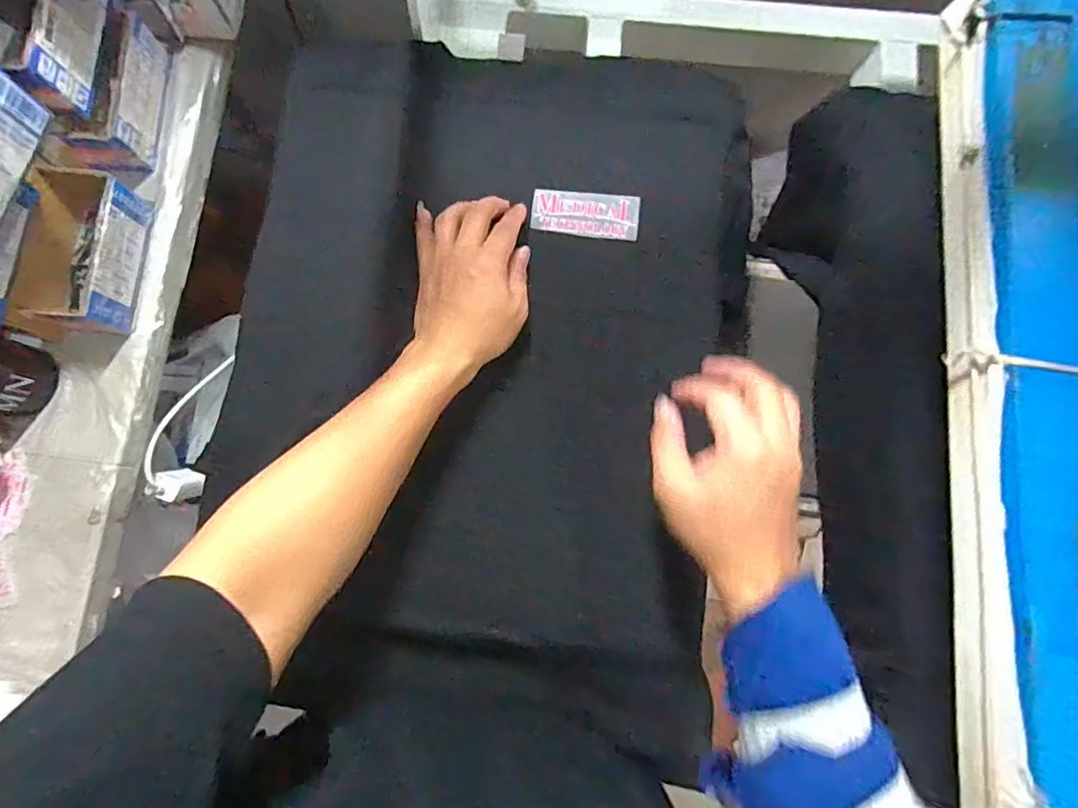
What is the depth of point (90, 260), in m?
0.555
